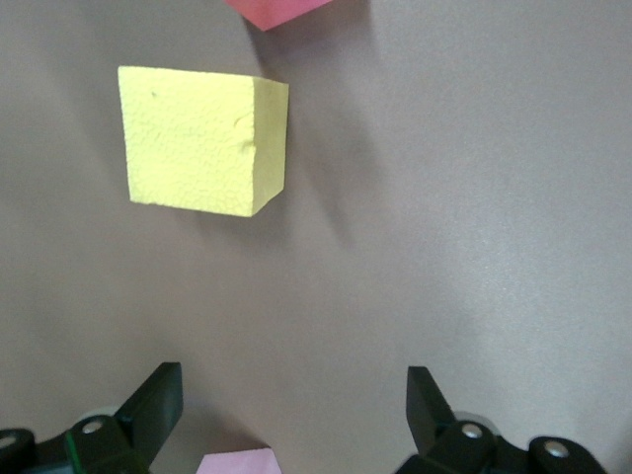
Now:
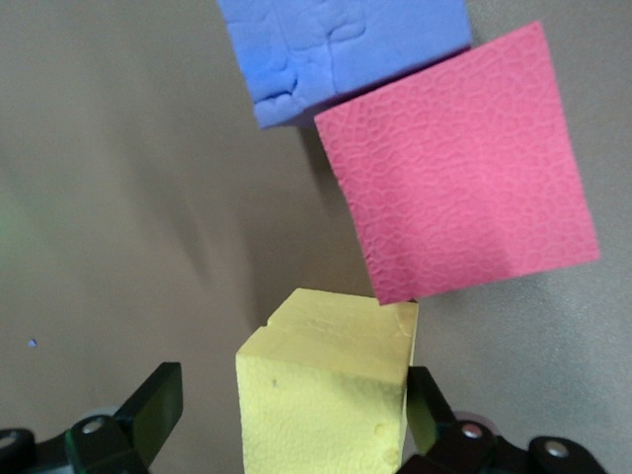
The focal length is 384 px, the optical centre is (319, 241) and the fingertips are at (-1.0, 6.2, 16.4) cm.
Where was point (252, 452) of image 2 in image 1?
[137, 174]
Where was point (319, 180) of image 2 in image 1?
out of view
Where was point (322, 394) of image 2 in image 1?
[194, 99]
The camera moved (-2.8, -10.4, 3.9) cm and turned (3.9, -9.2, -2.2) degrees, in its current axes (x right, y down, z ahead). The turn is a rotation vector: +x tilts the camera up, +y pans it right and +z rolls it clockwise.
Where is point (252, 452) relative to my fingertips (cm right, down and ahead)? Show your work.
Same point in image 1: (137, 174)
Lens distortion: small
With the camera's turn undone = (137, 174) rotated by (-3.9, 9.2, 2.2) degrees = (211, 199)
Parallax in y = 199 − 452 = -253 px
Pixels from centre = 199 − 241 = -42 px
Depth = (focal length × move down − pixels from centre × move ahead) / parallax = (384 × (-10.4) − (-42) × 3.9) / (-253) = (-3993.6 − (-163.8)) / (-253) = -3829.8 / (-253) = 15.1 cm
Right of the camera = (x − centre x) × depth / focal length = (252 − 319) × 15.1 / 384 = -2.6 cm
Down from the camera = (y − centre y) × depth / focal length = (452 − 241) × 15.1 / 384 = 8.3 cm
From the fingertips = (right, down, depth) − fingertips = (-2.6, 8.3, 15.1) − (-1.0, 6.2, 16.4) = (-1.6, 2.1, -1.3) cm
If I closed now, would that point be between the fingertips? no
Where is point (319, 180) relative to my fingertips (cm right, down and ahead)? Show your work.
Same point in image 1: out of view, so can't triangulate
Depth ≈ 17.4 cm
Right of the camera = (x − centre x) × depth / focal length = (319 − 319) × 17.4 / 384 = 0.0 cm
Down from the camera = (y − centre y) × depth / focal length = (180 − 241) × 17.4 / 384 = -2.8 cm
From the fingertips = (right, down, depth) − fingertips = (0.0, -2.8, 17.4) − (-1.0, 6.2, 16.4) = (1.0, -9.0, 1.0) cm
If I closed now, would that point be between the fingertips? no
